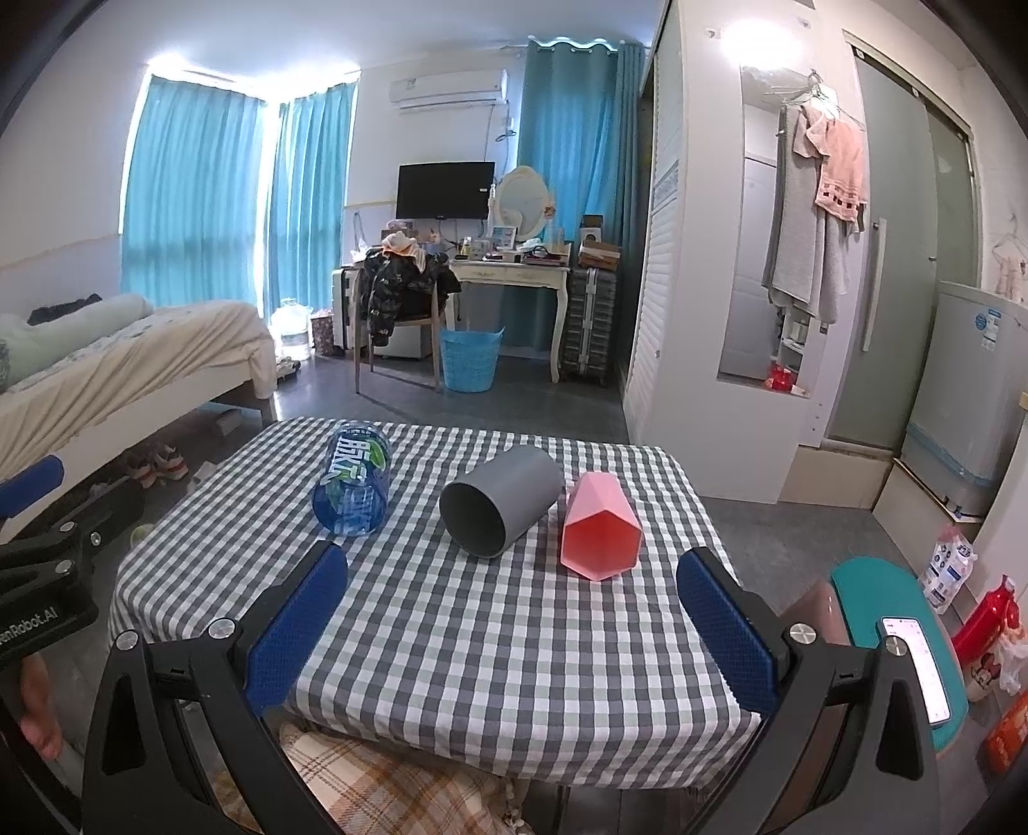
Would turning the camera left swing it away from or toward the blue bottle seen at (351, 491)?
toward

Suppose the picture is shown in a mirror. Does the blue bottle seen at (351, 491) then appear on the left?
no

